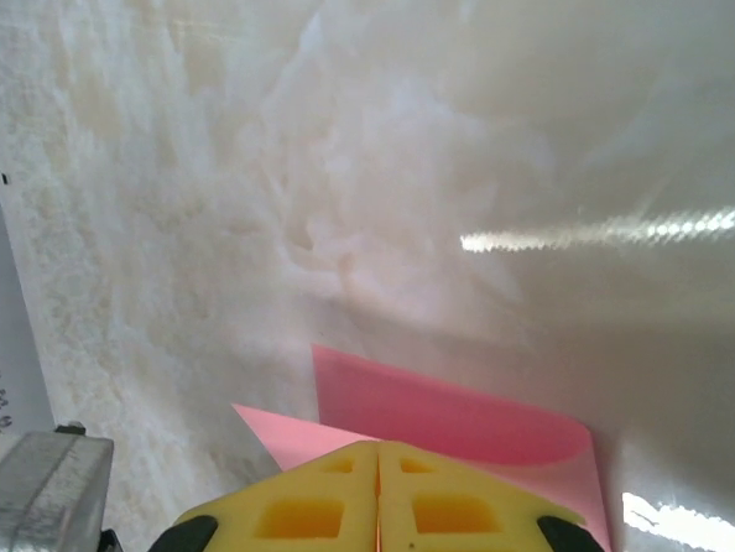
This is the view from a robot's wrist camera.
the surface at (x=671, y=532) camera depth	0.087 metres
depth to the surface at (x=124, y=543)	0.418 metres
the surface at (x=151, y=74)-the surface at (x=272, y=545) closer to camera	the surface at (x=272, y=545)
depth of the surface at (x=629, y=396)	0.088 metres
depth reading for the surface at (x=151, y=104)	0.213 metres
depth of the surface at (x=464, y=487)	0.071 metres
